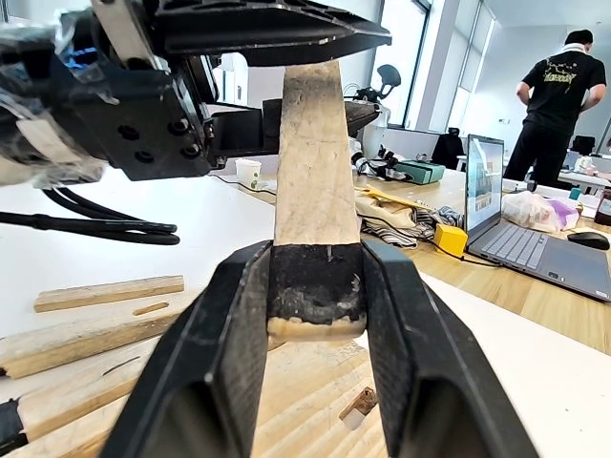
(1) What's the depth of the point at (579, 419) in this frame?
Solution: 251 mm
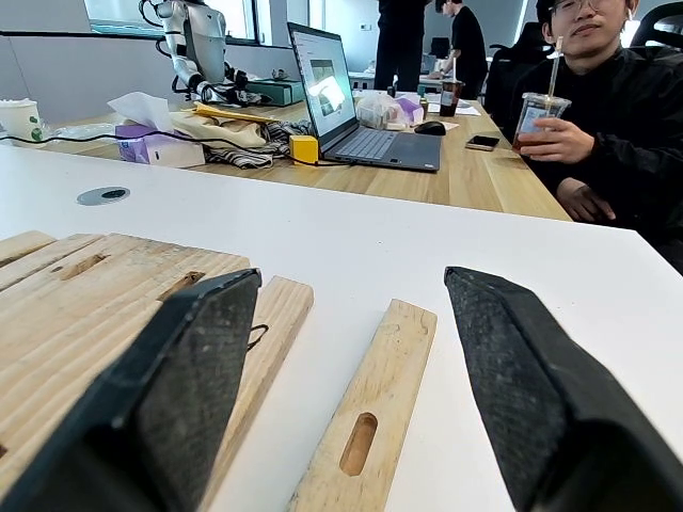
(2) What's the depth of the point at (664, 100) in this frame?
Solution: 700 mm
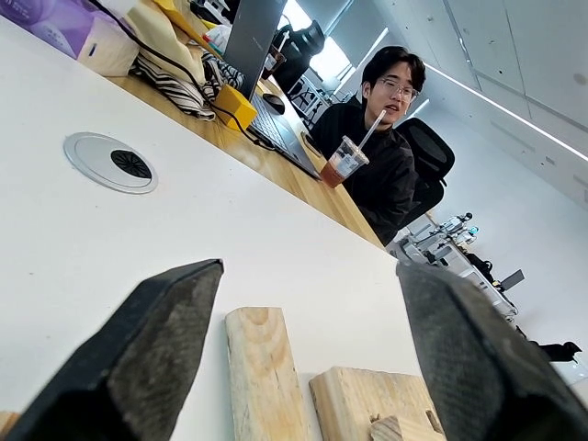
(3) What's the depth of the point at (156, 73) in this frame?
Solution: 370 mm
